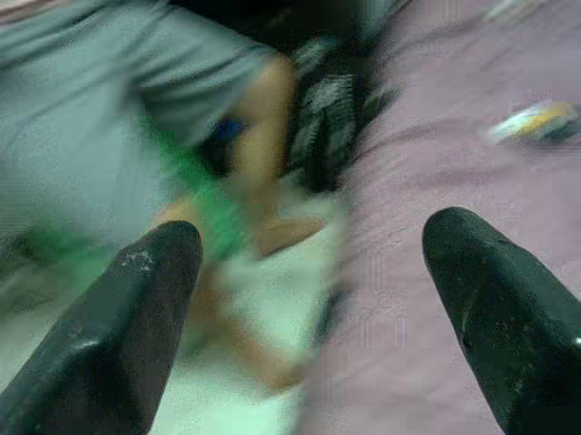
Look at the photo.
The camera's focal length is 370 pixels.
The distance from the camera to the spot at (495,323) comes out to 7 cm.
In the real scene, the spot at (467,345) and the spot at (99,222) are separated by 48 cm, point to point.
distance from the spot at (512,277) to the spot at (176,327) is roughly 7 cm
